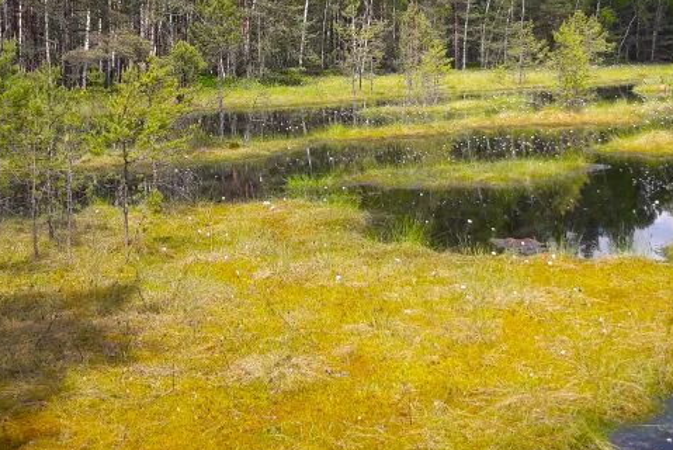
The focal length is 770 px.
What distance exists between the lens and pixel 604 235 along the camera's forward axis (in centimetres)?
2015

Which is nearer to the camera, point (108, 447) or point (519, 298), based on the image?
point (108, 447)

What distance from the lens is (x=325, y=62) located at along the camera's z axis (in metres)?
79.2

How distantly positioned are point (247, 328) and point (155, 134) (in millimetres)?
7850

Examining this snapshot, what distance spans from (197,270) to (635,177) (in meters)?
18.3

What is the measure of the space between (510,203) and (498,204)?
0.48 m

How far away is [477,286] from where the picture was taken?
48.7ft

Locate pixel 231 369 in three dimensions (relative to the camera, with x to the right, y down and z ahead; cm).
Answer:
(-153, 211, 1151)

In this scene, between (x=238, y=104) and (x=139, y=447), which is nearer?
(x=139, y=447)

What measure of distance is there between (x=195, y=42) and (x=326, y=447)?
52.2 m

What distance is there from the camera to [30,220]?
22.9 meters

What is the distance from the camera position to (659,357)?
11.5 metres

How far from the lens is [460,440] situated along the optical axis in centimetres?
934

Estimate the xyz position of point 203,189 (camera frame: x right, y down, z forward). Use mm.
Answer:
(-4849, -1326, 28794)

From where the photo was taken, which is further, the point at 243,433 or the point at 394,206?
the point at 394,206

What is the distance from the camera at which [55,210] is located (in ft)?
71.2

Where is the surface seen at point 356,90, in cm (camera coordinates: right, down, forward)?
(165, -1078, 6185)

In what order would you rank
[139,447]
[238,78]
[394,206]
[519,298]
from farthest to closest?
[238,78] → [394,206] → [519,298] → [139,447]

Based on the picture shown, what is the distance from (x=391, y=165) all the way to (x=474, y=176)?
467cm

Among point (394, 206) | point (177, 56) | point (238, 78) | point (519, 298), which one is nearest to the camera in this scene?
point (519, 298)

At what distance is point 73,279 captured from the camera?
16425 mm

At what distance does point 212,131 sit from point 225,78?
1888cm

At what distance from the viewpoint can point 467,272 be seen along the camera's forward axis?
16035 mm
